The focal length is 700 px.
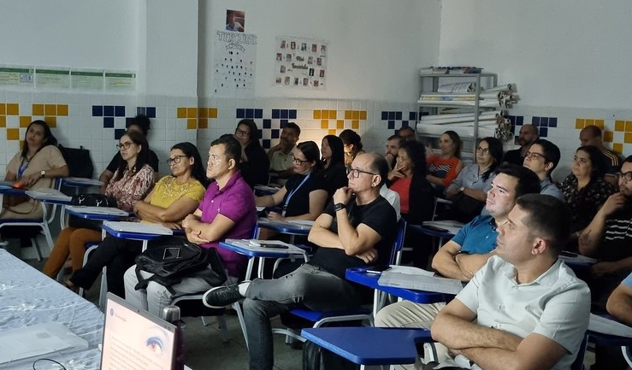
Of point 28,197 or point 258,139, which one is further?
point 258,139

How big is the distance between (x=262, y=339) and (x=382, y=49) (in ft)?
16.6

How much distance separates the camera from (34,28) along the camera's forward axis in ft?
18.3

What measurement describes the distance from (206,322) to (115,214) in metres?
0.87

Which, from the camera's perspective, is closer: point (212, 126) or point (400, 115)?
point (212, 126)

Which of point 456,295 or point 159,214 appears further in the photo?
point 159,214

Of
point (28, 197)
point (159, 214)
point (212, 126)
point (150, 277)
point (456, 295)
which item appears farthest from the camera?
point (212, 126)

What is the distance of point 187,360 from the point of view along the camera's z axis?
12.1 ft

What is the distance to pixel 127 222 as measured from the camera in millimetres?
4008

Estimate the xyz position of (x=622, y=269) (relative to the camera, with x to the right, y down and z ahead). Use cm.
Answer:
(160, 44, 377)

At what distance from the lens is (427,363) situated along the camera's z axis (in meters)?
2.49

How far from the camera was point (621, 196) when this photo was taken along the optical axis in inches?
157

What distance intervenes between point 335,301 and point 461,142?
14.5 ft

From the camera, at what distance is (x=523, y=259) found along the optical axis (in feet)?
7.46

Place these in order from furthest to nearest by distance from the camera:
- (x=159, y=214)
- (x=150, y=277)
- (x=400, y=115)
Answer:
1. (x=400, y=115)
2. (x=159, y=214)
3. (x=150, y=277)

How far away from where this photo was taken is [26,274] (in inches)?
104

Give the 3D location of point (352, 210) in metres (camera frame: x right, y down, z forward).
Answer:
(0.18, 0.13, 3.46)

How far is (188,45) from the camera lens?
6180 millimetres

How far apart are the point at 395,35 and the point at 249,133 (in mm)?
2295

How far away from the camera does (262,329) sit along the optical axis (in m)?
3.20

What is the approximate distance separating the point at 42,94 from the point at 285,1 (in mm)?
2547

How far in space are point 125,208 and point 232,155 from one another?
1317mm

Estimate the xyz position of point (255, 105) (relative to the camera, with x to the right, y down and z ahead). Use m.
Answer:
(-0.60, -0.78, 6.85)
